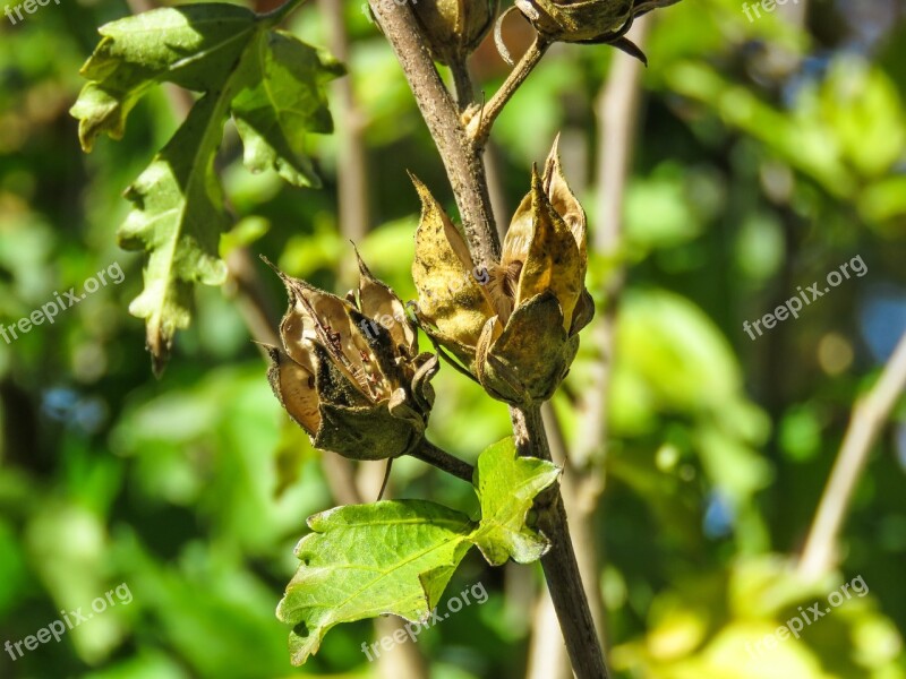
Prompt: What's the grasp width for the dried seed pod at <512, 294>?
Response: Looks like 0.8 in.

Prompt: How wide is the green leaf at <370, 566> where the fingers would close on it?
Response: roughly 0.6 in

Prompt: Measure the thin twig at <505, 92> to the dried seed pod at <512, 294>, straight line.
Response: Approximately 0.9 in.

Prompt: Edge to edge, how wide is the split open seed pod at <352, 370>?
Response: My estimate is 0.7 in.

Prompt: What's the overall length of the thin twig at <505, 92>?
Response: It comes to about 0.5 in.

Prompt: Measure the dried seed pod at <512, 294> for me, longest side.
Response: About 1.1 in.

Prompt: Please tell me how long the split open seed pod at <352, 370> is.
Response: Roughly 1.0 in.

